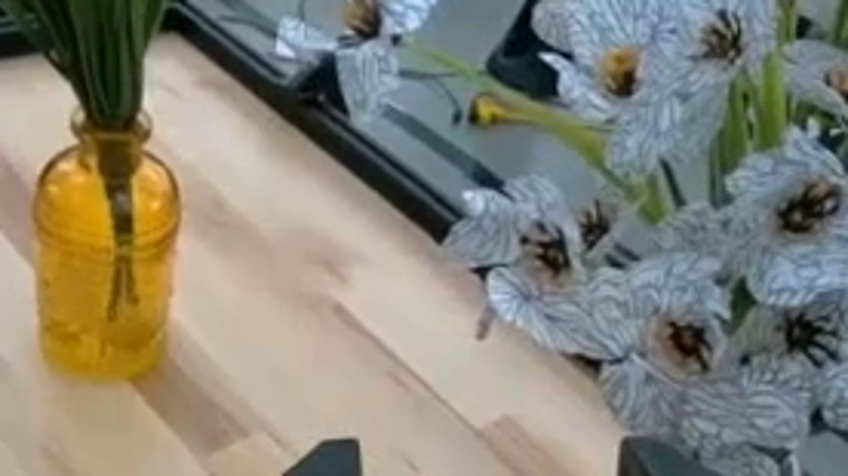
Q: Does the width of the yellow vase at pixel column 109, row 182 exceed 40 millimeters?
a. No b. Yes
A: b
